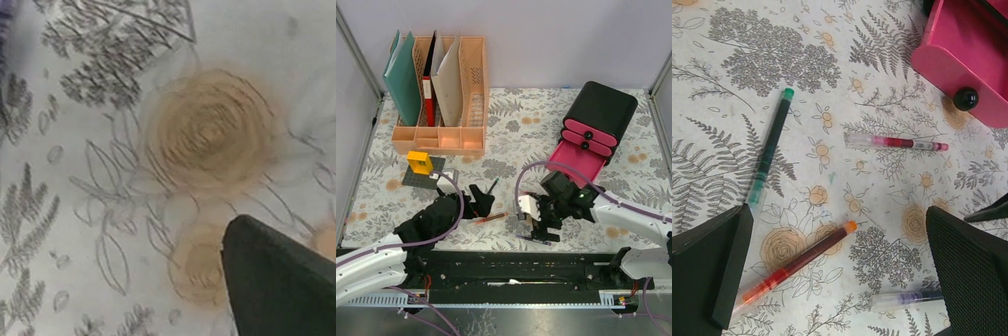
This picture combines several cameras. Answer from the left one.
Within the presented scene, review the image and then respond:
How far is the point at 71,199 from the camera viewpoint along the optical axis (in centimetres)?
19.7

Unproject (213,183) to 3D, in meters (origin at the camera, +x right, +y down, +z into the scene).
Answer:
(0.013, 0.004, 0.204)

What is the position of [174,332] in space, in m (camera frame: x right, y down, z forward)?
(0.001, 0.053, 0.215)

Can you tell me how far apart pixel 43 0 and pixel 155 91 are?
4.2 cm

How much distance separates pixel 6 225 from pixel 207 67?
7.7 centimetres

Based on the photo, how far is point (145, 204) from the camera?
0.20 m

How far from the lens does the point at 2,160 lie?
0.19m

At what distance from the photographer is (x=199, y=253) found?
0.21 m

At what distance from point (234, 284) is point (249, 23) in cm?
8.2

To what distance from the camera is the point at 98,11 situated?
185 mm

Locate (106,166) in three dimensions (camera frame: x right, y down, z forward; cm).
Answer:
(-1.9, -0.1, 19.7)

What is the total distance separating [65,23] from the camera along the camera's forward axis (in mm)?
184

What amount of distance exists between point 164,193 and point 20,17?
68 millimetres

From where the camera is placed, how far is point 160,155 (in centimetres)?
19.9

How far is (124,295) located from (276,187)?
5.8cm

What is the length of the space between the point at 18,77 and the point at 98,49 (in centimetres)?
2.5

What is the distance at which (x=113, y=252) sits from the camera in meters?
0.20

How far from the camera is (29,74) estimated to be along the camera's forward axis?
0.609ft
